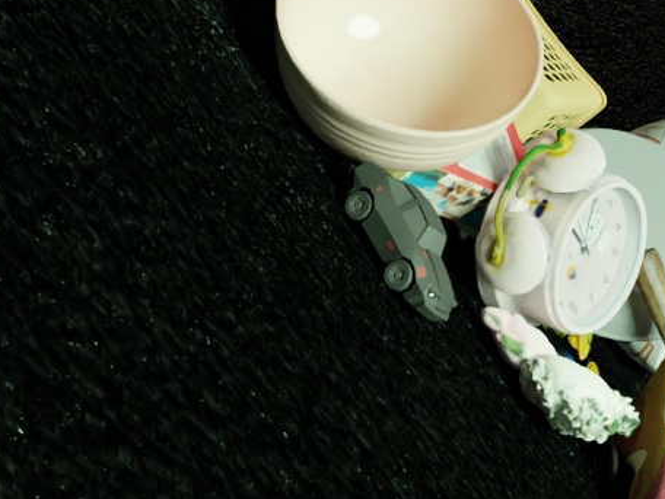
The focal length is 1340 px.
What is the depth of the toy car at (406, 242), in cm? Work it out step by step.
Opposite edges: (362, 164), (448, 319)
Real size: about 9.1 cm
Size in the image = sqrt((448 - 362)^2 + (319 - 164)^2) = 177 px
Depth = focal length * real size / size in the image = 1340 * 9.1 / 177 = 68.9 cm
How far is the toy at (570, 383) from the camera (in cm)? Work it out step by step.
Opposite edges: (481, 315), (632, 433)
Real size: about 11.3 cm
Size in the image = sqrt((632 - 481)^2 + (433 - 315)^2) = 192 px
Depth = focal length * real size / size in the image = 1340 * 11.3 / 192 = 78.9 cm
